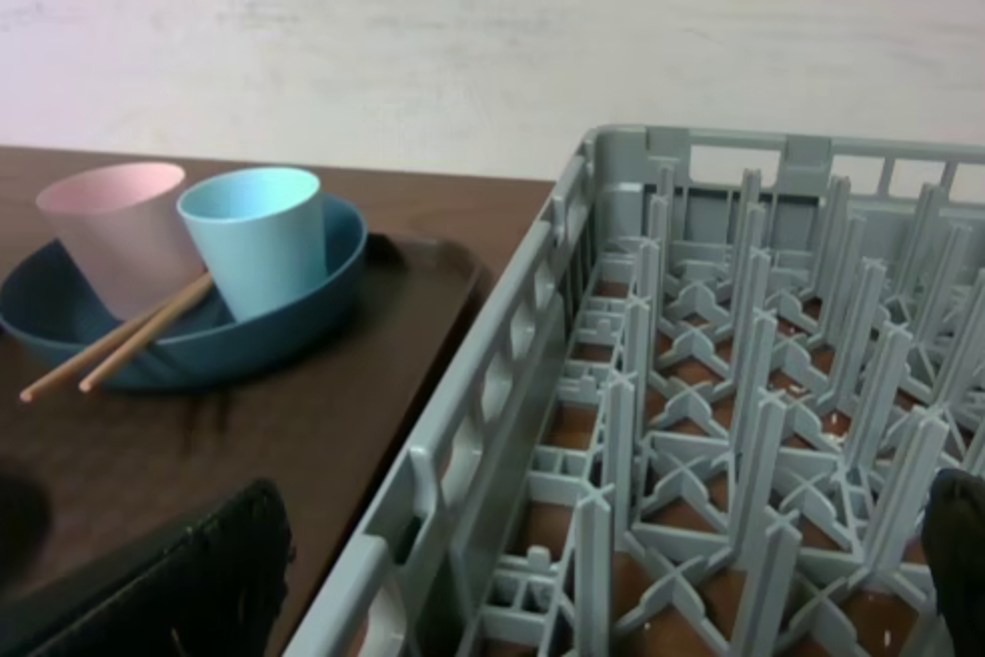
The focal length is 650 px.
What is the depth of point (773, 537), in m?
0.181
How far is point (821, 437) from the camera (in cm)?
31.8
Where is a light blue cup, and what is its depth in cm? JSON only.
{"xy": [269, 229], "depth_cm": 35.6}
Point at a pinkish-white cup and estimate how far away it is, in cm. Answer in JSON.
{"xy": [109, 207], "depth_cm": 39.3}
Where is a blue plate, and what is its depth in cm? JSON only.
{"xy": [211, 349], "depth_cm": 33.4}
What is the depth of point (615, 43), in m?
0.555
